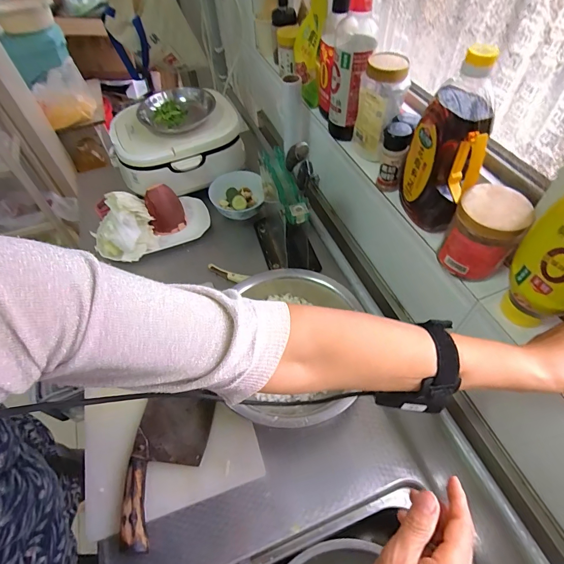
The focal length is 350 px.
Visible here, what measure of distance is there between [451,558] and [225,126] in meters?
1.079

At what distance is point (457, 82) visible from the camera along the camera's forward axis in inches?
18.25

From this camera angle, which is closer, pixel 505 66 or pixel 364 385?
pixel 364 385

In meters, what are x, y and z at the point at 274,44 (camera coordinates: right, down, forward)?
(-0.028, -0.848, 1.252)

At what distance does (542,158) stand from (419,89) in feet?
0.945

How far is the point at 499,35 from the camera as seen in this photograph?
0.469m

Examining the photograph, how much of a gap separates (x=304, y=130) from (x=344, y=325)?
79.2 cm

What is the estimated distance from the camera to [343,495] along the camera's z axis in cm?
56.3

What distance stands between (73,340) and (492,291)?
0.519 meters

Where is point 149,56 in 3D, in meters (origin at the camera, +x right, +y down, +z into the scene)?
(-0.790, -1.348, 2.089)

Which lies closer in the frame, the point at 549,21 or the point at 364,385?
the point at 364,385

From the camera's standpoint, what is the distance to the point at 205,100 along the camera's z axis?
1140mm

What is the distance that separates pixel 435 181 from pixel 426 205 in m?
0.037

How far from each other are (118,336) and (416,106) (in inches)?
27.04

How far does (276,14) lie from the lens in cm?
119.4

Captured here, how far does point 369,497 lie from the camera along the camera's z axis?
55.7 cm

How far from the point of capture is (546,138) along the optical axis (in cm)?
45.2

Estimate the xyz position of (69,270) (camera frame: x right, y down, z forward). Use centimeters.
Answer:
(-13.1, -0.7, 21.5)

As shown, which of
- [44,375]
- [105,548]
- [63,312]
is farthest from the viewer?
[105,548]

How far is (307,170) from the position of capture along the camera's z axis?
0.597 m

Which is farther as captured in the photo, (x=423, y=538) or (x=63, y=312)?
(x=423, y=538)

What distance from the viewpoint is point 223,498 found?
570mm

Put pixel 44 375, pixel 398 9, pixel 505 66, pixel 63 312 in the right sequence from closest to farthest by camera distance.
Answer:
1. pixel 63 312
2. pixel 44 375
3. pixel 505 66
4. pixel 398 9
